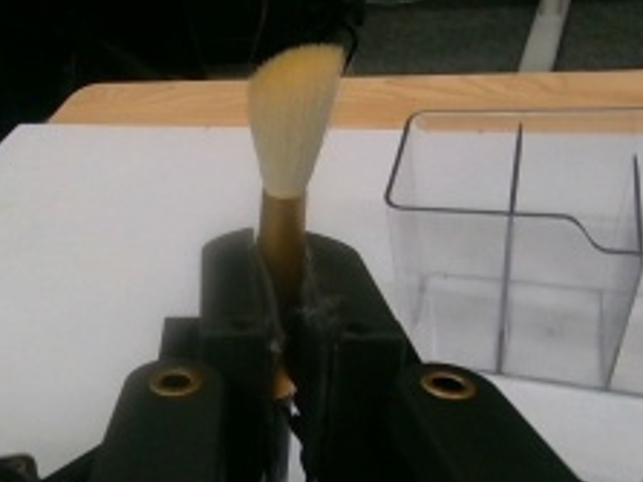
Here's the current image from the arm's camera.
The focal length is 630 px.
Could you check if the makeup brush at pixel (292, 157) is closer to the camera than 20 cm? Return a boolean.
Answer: True
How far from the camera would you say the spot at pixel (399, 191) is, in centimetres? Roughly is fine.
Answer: 25 cm.
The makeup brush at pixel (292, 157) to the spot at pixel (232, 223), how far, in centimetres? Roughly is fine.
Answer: 32 cm.
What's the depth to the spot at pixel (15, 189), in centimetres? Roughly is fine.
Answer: 47 cm.
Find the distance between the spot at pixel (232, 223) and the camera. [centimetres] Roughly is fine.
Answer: 40 cm.
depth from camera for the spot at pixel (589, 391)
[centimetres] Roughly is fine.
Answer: 29 cm.
